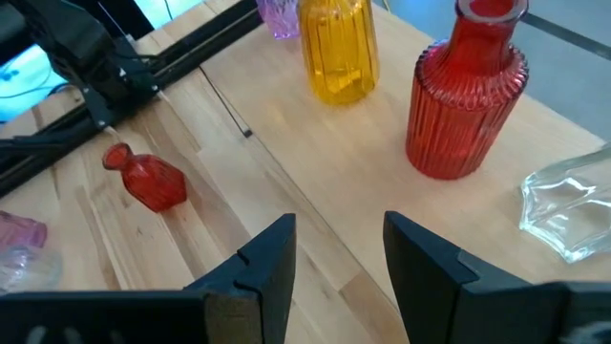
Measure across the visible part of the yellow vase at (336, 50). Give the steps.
Real size ≈ 5.9 cm
Edge pixels: (304, 54), (376, 46)
Apparent size = √((376 - 304)² + (54 - 46)²) = 72 px
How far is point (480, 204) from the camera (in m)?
0.223
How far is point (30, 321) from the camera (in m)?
0.036
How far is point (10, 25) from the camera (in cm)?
67.6
